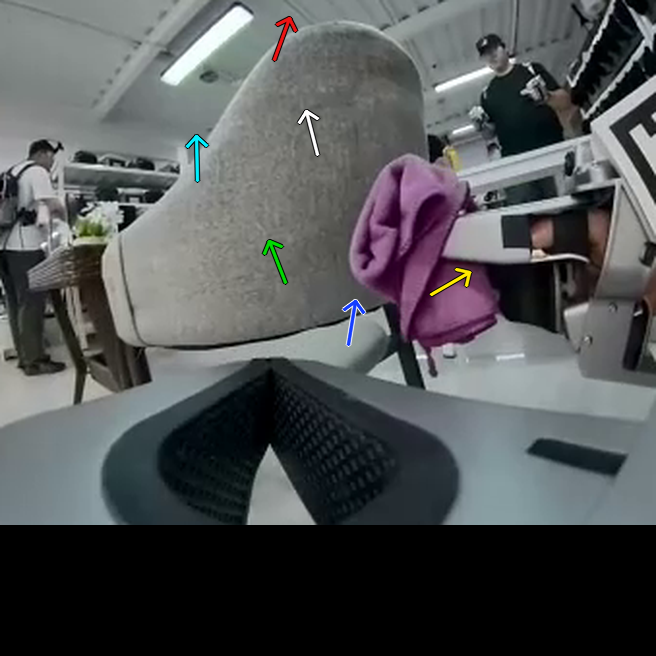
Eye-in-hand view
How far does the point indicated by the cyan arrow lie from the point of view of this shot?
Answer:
415.4 centimetres
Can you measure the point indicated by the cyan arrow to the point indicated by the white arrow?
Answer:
485.7 centimetres
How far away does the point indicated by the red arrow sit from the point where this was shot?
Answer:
232.3 centimetres
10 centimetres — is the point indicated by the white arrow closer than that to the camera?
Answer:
No
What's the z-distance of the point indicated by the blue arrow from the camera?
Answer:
26.4 centimetres
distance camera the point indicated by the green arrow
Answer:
22.3 centimetres
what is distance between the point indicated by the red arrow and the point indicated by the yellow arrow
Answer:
325.2 centimetres
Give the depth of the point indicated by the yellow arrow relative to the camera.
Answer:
20.7 centimetres
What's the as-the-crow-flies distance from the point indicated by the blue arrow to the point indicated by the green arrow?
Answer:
9.4 centimetres
